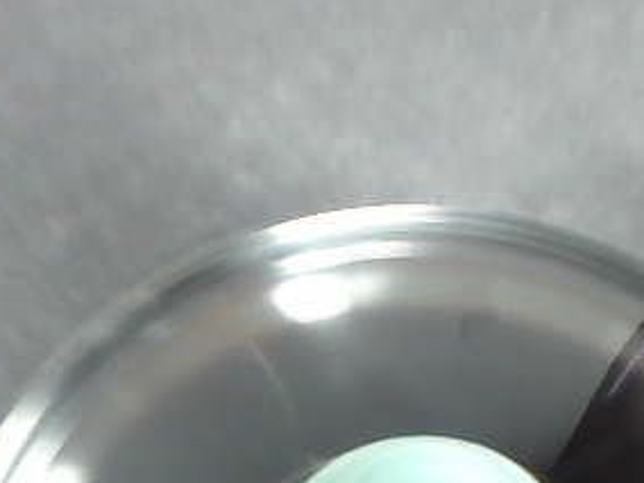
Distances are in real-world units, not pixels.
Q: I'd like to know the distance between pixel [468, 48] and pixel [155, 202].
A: 139 millimetres or so.
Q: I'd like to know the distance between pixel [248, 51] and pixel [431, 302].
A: 247 millimetres or so.
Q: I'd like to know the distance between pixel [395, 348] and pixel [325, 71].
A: 235 millimetres or so.
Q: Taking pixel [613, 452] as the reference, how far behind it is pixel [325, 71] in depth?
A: Roughly 226 millimetres.
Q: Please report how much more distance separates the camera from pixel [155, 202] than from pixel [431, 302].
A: It's 190 millimetres farther away.
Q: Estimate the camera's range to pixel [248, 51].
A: About 425 millimetres.
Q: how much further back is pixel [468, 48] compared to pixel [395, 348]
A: I'd say 219 millimetres.
